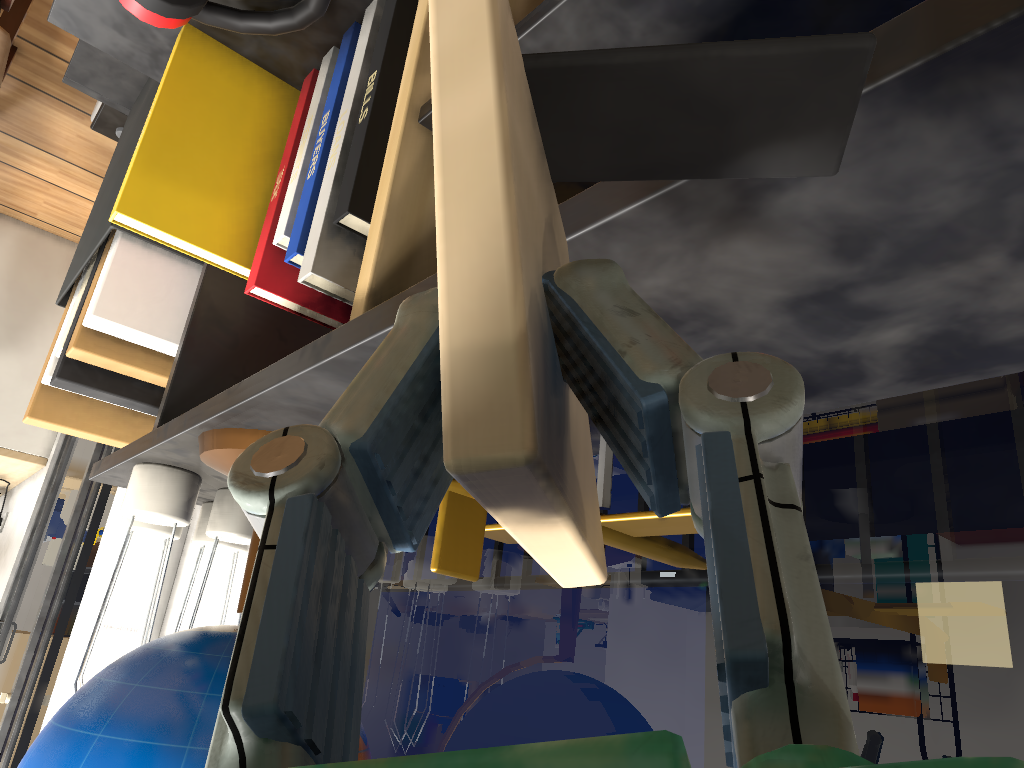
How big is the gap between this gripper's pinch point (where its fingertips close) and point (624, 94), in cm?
6.9

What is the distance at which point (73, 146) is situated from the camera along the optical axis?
229.3 cm

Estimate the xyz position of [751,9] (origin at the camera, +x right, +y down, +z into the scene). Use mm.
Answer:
(130, -204, 400)

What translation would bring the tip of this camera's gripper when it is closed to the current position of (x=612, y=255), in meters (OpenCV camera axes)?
(0.037, -0.045, 0.157)

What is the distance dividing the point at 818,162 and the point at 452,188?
0.103m

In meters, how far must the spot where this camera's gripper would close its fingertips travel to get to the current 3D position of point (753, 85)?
0.078

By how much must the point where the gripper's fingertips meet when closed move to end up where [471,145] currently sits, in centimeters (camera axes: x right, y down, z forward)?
(-0.7, -3.1, -1.8)

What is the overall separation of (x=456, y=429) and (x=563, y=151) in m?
0.108

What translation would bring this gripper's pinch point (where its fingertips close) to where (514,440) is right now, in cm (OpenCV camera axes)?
(-0.1, 1.1, -3.8)

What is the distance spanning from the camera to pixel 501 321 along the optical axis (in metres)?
0.096

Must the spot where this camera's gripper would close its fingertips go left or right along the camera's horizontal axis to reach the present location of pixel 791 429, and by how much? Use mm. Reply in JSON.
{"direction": "right", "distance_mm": 32}

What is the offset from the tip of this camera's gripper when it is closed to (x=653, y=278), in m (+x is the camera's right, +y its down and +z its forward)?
(0.056, -0.038, 0.170)

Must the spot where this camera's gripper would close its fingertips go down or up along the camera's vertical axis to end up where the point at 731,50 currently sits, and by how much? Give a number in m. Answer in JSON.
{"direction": "up", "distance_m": 0.061}

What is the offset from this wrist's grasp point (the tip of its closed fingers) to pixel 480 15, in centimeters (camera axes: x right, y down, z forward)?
(-0.7, -5.5, -0.8)

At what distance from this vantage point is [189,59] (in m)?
0.759

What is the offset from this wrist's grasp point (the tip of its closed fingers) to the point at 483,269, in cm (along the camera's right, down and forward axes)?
(-0.5, -1.1, -2.8)

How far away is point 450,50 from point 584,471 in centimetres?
8.4

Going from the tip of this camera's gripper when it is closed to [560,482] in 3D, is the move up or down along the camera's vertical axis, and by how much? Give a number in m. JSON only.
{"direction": "down", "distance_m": 0.019}

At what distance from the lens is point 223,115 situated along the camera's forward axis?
0.771 m

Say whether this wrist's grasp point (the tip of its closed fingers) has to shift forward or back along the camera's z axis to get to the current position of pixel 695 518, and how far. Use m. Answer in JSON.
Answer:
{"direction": "back", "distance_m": 0.026}
